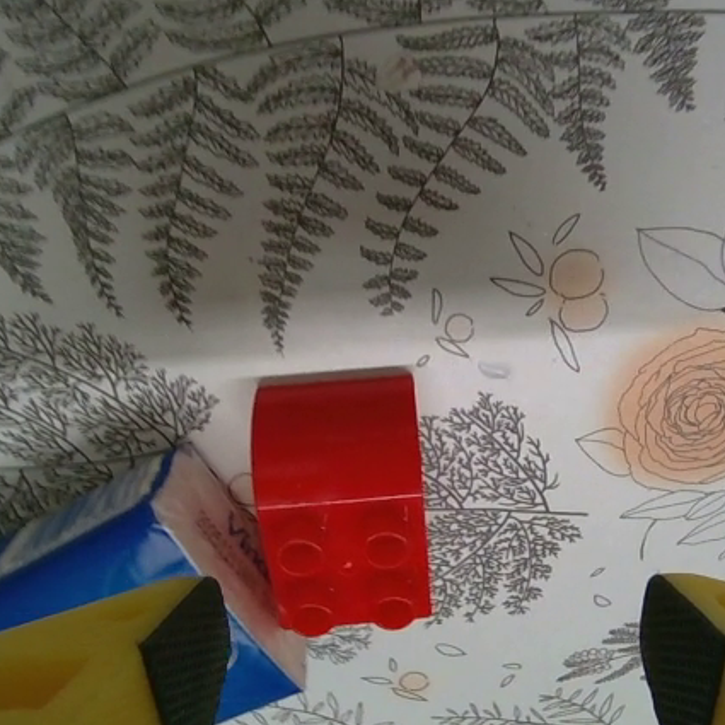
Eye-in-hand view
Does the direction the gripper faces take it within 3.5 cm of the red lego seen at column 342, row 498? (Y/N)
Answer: Y
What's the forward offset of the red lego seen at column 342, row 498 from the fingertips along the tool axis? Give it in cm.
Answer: 3.0 cm
